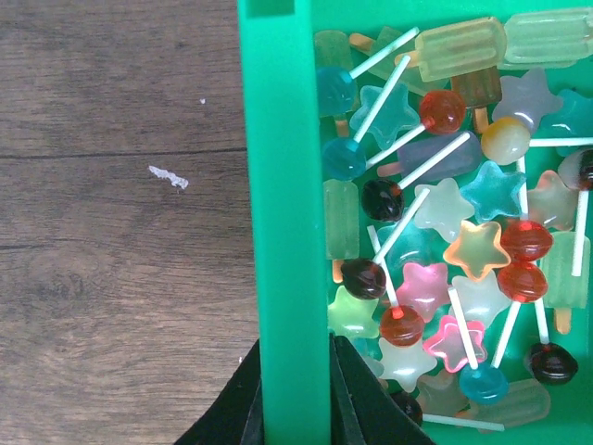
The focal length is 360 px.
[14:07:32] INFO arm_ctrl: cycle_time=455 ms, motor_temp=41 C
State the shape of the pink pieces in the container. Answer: Five-pointed stars
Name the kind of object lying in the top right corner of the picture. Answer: It is a pale translucent miniature popsicle.
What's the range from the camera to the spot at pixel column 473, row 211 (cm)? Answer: 12.3 centimeters
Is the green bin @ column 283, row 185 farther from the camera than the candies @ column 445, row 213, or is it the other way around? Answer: The candies
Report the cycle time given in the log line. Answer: The cycle time is 455 ms.
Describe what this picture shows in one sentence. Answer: A green container filled with small translucent lollipops, stars and popsicle shapes sits on a dark wood surface, with its near wall between black gripper fingers.
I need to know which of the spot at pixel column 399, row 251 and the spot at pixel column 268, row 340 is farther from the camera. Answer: The spot at pixel column 399, row 251
